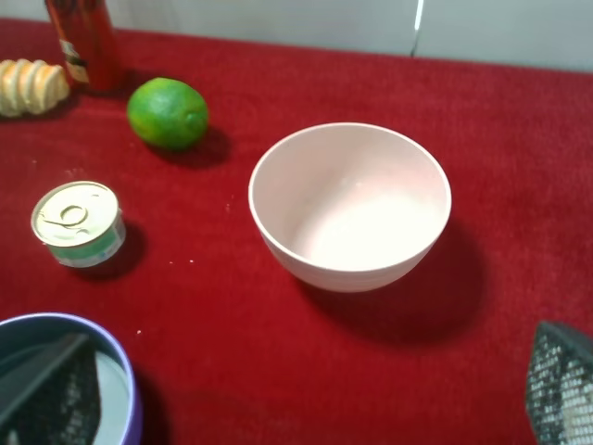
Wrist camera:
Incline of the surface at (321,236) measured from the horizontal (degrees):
3 degrees
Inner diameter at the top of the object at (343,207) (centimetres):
14.1 cm
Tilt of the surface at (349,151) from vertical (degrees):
16 degrees
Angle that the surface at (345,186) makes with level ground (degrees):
49 degrees
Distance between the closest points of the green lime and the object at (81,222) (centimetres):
7.0 cm
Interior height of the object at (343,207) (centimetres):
6.6 cm
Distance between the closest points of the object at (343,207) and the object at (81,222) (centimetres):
10.9 cm
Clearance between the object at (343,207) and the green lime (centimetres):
10.1 cm
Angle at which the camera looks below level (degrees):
50 degrees
